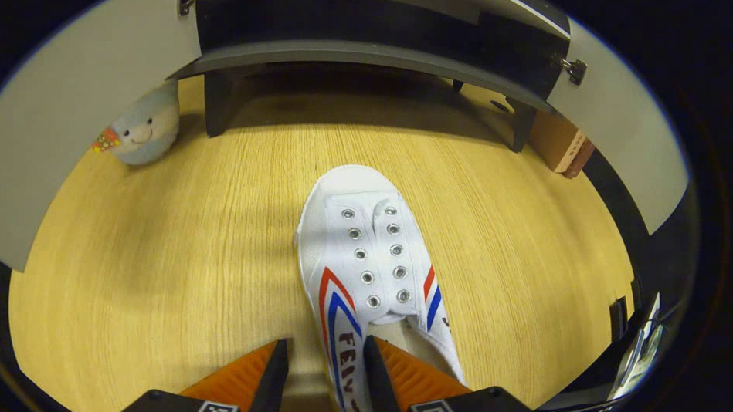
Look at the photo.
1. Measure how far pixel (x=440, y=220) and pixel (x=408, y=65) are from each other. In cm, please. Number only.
18.4
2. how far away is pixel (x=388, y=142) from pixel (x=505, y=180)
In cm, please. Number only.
16.7
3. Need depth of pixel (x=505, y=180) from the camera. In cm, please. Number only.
29.7
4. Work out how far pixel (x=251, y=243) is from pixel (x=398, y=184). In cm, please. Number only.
15.0
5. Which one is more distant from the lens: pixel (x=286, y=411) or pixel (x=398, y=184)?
pixel (x=398, y=184)
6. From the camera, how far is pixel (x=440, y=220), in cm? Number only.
22.3
